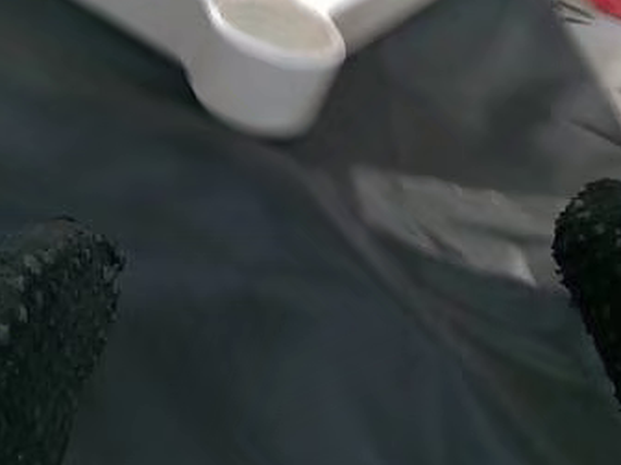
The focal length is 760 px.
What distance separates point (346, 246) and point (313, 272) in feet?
0.07

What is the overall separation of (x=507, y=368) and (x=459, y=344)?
0.053 feet

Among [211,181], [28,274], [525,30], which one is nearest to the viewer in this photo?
[28,274]

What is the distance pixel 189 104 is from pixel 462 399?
150 millimetres

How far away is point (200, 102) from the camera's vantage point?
11.51 inches

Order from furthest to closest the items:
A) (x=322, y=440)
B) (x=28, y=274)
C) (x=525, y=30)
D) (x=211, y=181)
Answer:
(x=525, y=30), (x=211, y=181), (x=322, y=440), (x=28, y=274)

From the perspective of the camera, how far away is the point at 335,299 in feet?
0.76

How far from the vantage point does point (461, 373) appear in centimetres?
22.7

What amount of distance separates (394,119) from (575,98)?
0.499ft

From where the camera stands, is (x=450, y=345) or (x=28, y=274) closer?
(x=28, y=274)

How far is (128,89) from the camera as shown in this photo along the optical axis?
0.927ft

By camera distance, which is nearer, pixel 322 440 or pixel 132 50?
pixel 322 440

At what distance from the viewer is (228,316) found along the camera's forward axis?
21.3 centimetres

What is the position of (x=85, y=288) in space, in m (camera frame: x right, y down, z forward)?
(-0.028, 0.007, 0.093)

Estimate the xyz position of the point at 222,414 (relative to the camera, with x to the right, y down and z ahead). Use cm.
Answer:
(-2.2, 4.5, 19.1)

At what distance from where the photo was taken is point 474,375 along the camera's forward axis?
22.8 cm

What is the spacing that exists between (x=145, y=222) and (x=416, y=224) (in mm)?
100

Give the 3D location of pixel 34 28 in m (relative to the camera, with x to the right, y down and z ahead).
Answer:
(-0.111, -0.082, 0.294)

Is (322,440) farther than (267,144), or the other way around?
(267,144)

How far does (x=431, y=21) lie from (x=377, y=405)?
12.24 inches

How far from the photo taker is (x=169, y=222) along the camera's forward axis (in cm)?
23.3

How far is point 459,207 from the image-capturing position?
0.964 ft

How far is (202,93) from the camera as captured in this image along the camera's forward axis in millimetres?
289
